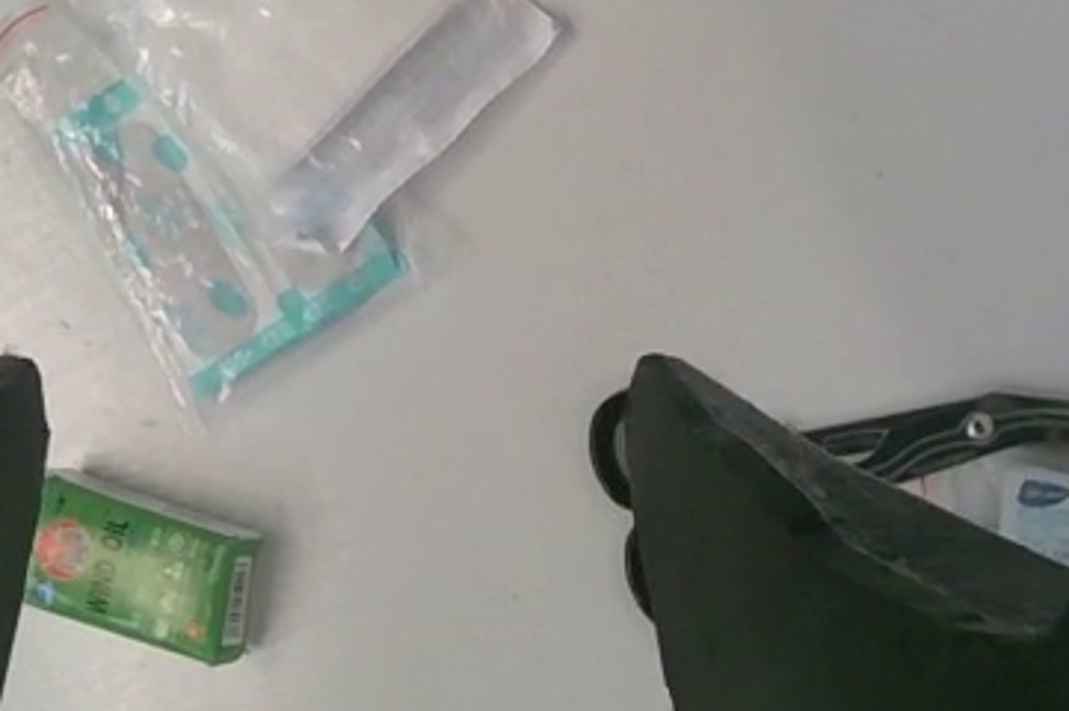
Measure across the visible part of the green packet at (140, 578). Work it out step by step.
Actual size: about 3.5 cm
Edge pixels: (121, 636), (165, 503)
Size in pixels = sqrt((165 - 121)^2 + (636 - 503)^2) = 140 px
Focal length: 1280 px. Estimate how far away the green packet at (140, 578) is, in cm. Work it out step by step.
Distance = focal length * actual size / size in pixels = 1280 * 3.5 / 140 = 32.0 cm
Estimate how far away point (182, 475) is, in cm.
34.7
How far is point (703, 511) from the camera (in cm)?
12.0
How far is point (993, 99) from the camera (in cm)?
31.4
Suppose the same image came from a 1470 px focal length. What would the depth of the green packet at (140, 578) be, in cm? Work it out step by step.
Distance = focal length * actual size / size in pixels = 1470 * 3.5 / 140 = 36.8 cm
